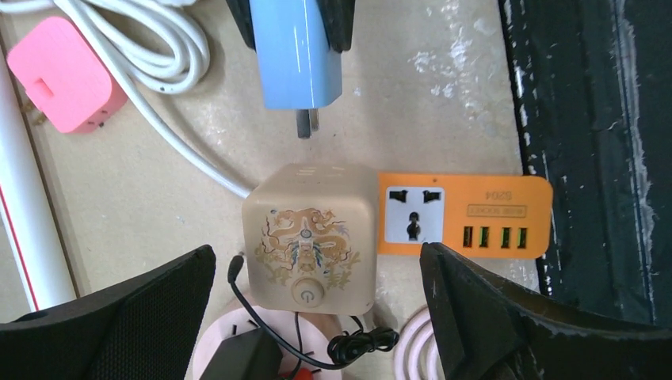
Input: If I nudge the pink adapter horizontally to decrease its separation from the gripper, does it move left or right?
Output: right
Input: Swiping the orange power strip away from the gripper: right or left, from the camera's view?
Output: right
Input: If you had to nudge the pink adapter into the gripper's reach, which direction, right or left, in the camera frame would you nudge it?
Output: right
